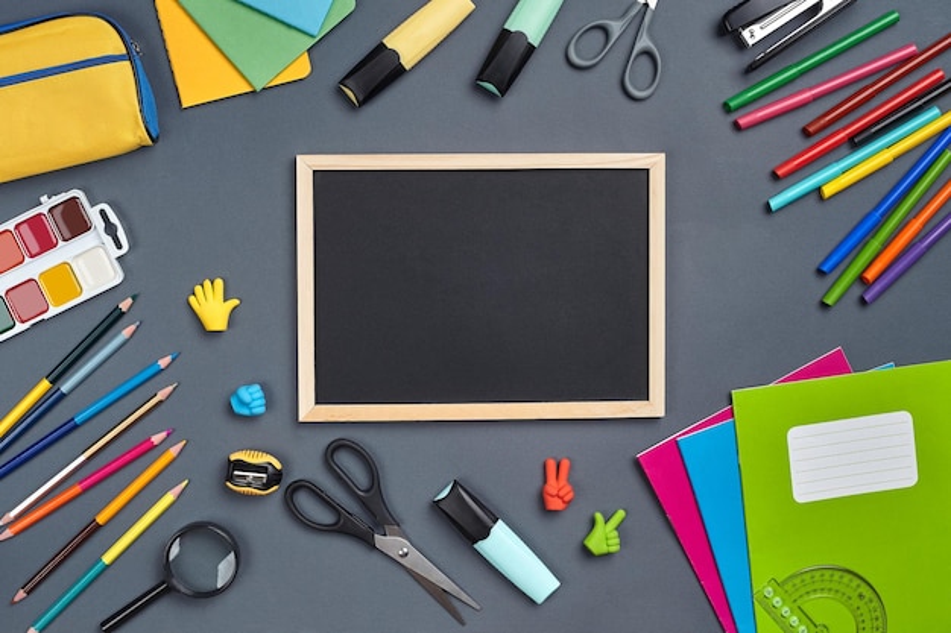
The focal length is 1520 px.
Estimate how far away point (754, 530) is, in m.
1.15
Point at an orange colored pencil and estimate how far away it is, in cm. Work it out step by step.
Location: (101, 518)
Edge pixels: (12, 601), (187, 440)
Size in the image = sqrt((187 - 12)^2 + (601 - 440)^2) = 238 px
True size ≈ 17.6 cm
Distance = focal length * true size / size in the image = 1520 * 17.6 / 238 = 112.4 cm
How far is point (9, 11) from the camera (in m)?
1.11
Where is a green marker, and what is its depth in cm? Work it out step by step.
Location: (808, 62)
Edge pixels: (723, 108), (897, 14)
Size in the image = sqrt((897 - 723)^2 + (108 - 14)^2) = 198 px
True size ≈ 14.6 cm
Distance = focal length * true size / size in the image = 1520 * 14.6 / 198 = 112.1 cm
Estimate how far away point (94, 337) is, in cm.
112.0
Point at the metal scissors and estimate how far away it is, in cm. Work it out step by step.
Location: (380, 518)
Edge pixels: (296, 480), (477, 609)
Size in the image = sqrt((477 - 296)^2 + (609 - 480)^2) = 222 px
True size ≈ 16.5 cm
Distance = focal length * true size / size in the image = 1520 * 16.5 / 222 = 113.0 cm
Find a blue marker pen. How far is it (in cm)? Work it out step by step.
Location: (849, 161)
Edge pixels: (769, 207), (939, 110)
Size in the image = sqrt((939 - 769)^2 + (207 - 110)^2) = 196 px
True size ≈ 14.7 cm
Distance = focal length * true size / size in the image = 1520 * 14.7 / 196 = 114.0 cm
